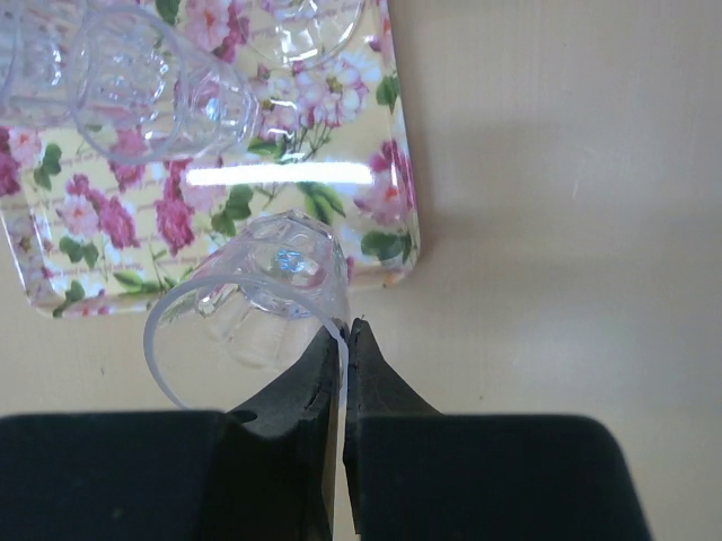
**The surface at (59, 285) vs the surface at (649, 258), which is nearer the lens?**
The surface at (649, 258) is closer to the camera.

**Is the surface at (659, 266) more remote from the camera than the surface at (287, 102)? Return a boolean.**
False

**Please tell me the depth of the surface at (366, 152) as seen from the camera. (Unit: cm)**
Roughly 23.4 cm from the viewpoint.

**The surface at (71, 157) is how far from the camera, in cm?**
29.6 cm, roughly.

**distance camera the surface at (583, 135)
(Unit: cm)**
About 20.4 cm from the camera.

